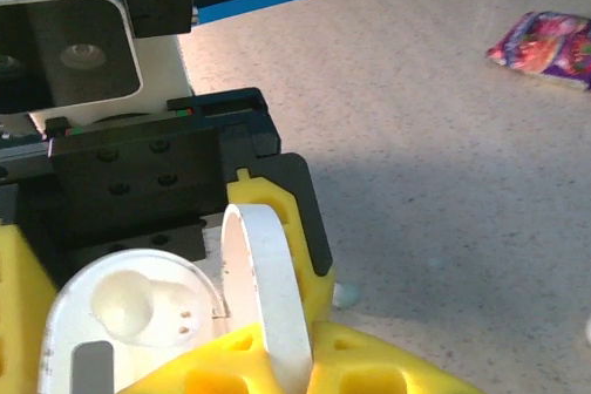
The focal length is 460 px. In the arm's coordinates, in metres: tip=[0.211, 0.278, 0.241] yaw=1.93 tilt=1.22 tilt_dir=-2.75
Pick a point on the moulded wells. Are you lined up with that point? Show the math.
Moulded wells: pixel (138, 306)
Spot straight below the gripper: (298, 347)
Gap right in the picture ~ -0.037 m
Gap up in the picture ~ 0.012 m
Picture right, in the arm's axes = (cos(yaw), sin(yaw)) = (cos(1.93), sin(1.93)) = (-0.352, 0.936)
Picture up, in the arm's axes = (-sin(yaw), cos(yaw)) = (-0.936, -0.352)
Move = gap right * picture right + gap up * picture up = -0.037 * (-0.352, 0.936) + 0.012 * (-0.936, -0.352) = (0.002, -0.039) m
New position = tip + move = (0.211, 0.278) + (0.002, -0.039) = (0.213, 0.239) m
Length of the move = sqrt(0.002**2 + (-0.039)**2) = 0.039 m
Lined up (within 0.02 m)? 0.039 >= 0.02, so no
